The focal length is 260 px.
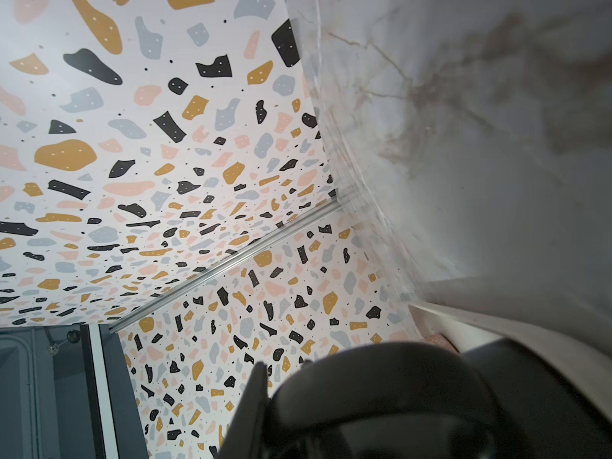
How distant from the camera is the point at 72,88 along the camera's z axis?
258mm

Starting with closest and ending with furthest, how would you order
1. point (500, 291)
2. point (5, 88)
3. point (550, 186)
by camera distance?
point (550, 186), point (500, 291), point (5, 88)

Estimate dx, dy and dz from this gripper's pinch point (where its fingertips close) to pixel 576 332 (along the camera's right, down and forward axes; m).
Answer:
(0.091, -0.020, -0.007)

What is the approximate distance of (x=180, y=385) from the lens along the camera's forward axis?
851 mm

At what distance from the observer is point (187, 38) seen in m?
0.27

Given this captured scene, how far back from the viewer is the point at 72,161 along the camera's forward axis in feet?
1.07

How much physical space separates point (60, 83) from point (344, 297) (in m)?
0.74

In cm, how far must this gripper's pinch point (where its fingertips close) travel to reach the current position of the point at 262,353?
79.8

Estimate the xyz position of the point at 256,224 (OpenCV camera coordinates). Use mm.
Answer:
(-148, -13, 751)

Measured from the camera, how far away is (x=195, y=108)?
34.6 cm

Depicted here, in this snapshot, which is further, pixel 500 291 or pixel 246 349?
pixel 246 349

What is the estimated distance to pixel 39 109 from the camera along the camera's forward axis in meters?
0.26

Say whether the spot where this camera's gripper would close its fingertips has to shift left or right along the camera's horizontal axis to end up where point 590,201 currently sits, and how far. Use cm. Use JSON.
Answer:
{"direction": "right", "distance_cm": 7.2}

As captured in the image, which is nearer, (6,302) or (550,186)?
(550,186)

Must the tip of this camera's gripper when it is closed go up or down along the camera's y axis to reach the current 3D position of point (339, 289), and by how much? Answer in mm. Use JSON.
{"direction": "down", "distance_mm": 121}

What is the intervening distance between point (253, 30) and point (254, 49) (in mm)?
21

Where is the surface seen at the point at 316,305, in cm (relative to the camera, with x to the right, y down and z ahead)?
(2.9, 22.0, 80.4)

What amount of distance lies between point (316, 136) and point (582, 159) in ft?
1.60

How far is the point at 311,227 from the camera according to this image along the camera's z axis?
2.782ft

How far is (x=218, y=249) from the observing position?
0.78m

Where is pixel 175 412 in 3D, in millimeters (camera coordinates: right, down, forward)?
(-441, 577, 840)

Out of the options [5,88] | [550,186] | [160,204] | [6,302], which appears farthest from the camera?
[6,302]

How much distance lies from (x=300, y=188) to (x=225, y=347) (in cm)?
55.6

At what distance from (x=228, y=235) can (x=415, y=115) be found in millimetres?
669

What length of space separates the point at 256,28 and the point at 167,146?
0.20m

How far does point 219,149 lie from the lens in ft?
1.41

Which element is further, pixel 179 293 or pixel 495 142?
pixel 179 293
